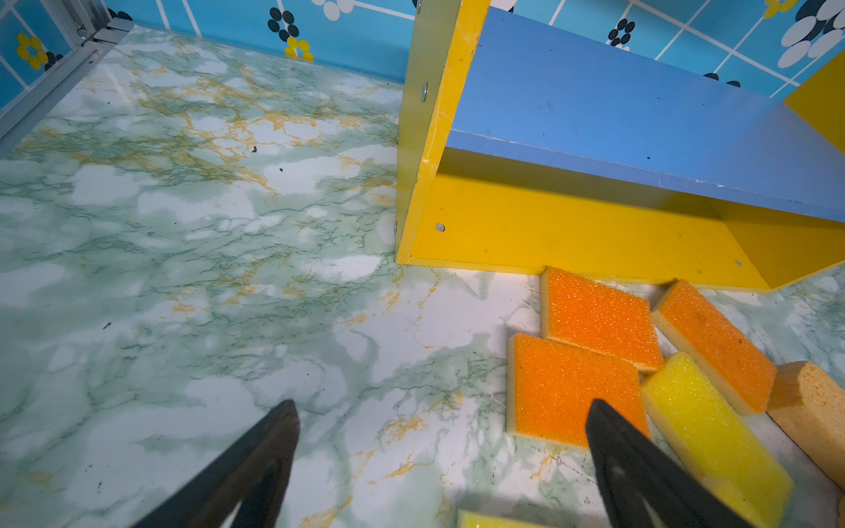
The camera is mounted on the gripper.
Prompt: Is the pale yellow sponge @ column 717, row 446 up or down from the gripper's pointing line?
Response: down

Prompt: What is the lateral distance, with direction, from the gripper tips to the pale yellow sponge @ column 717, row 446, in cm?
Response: right: 23.5 centimetres

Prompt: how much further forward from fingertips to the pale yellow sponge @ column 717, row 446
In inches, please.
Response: 3.5 inches

